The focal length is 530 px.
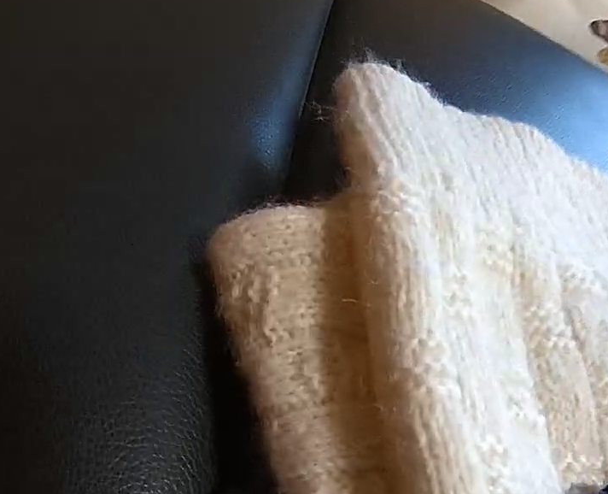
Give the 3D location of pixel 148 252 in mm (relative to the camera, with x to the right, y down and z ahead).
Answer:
(-43, 0, 140)

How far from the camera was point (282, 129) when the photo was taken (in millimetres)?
191

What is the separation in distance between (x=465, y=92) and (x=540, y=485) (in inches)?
8.23

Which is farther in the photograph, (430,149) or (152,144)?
(152,144)

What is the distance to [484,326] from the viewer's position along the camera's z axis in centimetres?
10.6

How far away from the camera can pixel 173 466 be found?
0.11 metres

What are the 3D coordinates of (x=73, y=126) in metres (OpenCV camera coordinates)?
(-0.078, -0.042, 0.161)

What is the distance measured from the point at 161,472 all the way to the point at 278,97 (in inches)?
5.64

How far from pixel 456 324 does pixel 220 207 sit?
84mm

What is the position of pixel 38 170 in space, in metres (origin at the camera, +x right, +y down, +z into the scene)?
(-0.082, -0.027, 0.147)

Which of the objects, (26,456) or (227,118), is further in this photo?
(227,118)

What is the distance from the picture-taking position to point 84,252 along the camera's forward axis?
0.14m

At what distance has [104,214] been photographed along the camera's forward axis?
144 mm

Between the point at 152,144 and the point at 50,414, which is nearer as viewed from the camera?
the point at 50,414

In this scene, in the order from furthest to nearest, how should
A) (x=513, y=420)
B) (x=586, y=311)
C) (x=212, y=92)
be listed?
(x=212, y=92)
(x=586, y=311)
(x=513, y=420)

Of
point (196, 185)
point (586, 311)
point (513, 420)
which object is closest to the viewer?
point (513, 420)

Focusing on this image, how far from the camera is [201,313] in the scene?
0.439ft

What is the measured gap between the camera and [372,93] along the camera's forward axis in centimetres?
14.6

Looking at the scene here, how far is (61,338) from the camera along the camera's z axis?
0.12 meters

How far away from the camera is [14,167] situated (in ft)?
0.48

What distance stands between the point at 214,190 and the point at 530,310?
0.10 m

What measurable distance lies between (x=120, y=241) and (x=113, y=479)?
2.52 inches

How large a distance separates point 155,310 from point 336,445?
6.1 cm
